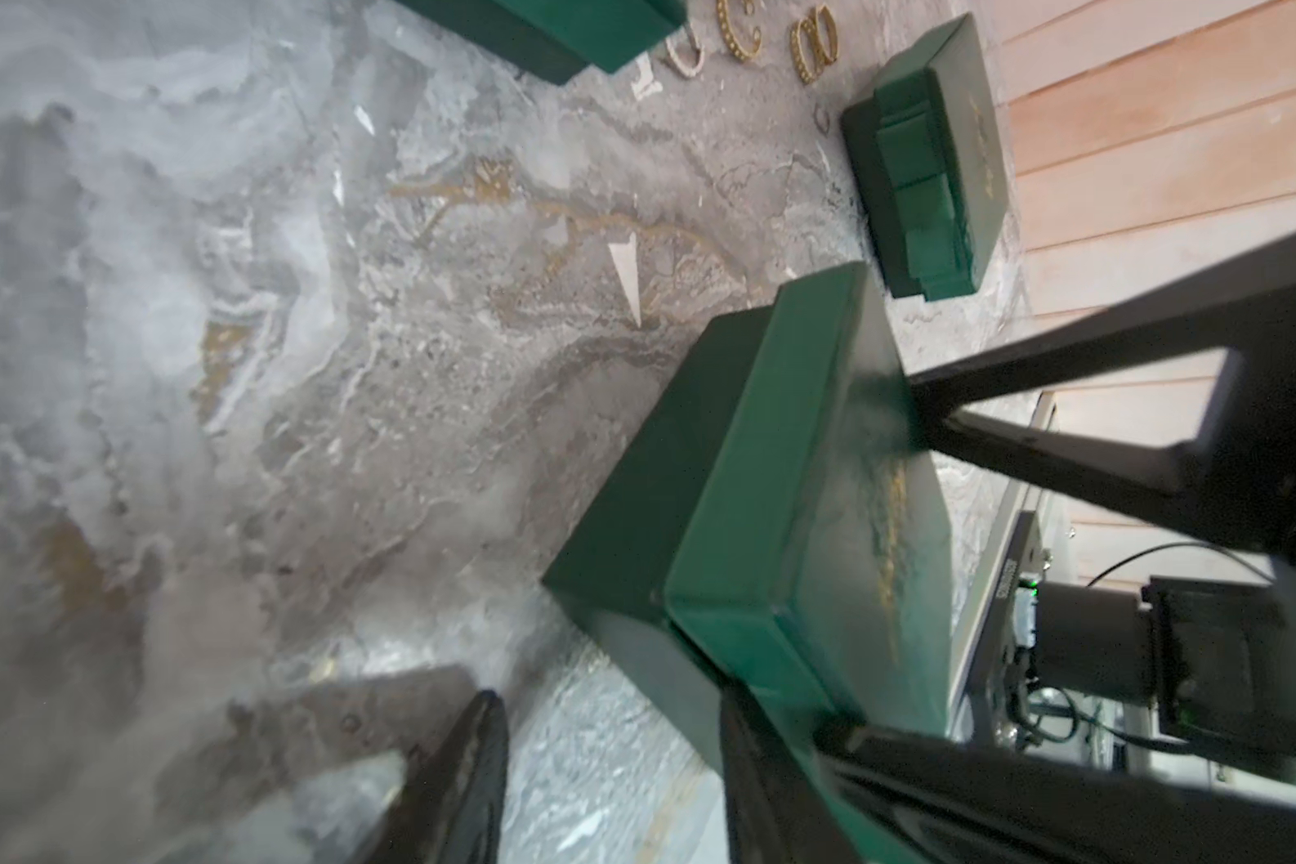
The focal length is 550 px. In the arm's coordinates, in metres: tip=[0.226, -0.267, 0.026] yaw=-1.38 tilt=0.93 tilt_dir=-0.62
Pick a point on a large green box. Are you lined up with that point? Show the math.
Large green box: at (757, 555)
Going straight down, the gripper lands at: (553, 687)
Gap right in the picture ~ 0.001 m
Gap up in the picture ~ 0.027 m
Picture right, in the arm's axes = (cos(yaw), sin(yaw)) = (cos(-1.38), sin(-1.38)) = (0.190, -0.982)
Picture up, in the arm's axes = (-sin(yaw), cos(yaw)) = (0.982, 0.190)
Move = gap right * picture right + gap up * picture up = 0.001 * (0.190, -0.982) + 0.027 * (0.982, 0.190) = (0.027, 0.004) m
New position = tip + move = (0.226, -0.267) + (0.027, 0.004) = (0.253, -0.263) m
Length of the move = sqrt(0.027**2 + 0.004**2) = 0.027 m
Lined up (within 0.02 m)? 0.027 >= 0.02, so no
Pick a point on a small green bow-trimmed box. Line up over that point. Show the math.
Small green bow-trimmed box: at (920, 132)
Going straight down, the gripper lands at: (553, 687)
Gap right in the picture ~ 0.137 m
Gap up in the picture ~ 0.149 m
Picture right, in the arm's axes = (cos(yaw), sin(yaw)) = (cos(-1.38), sin(-1.38)) = (0.190, -0.982)
Picture up, in the arm's axes = (-sin(yaw), cos(yaw)) = (0.982, 0.190)
Move = gap right * picture right + gap up * picture up = 0.137 * (0.190, -0.982) + 0.149 * (0.982, 0.190) = (0.172, -0.106) m
New position = tip + move = (0.226, -0.267) + (0.172, -0.106) = (0.398, -0.373) m
Length of the move = sqrt(0.172**2 + (-0.106)**2) = 0.202 m
Lined up already (within 0.02 m)? 0.202 >= 0.02, so no
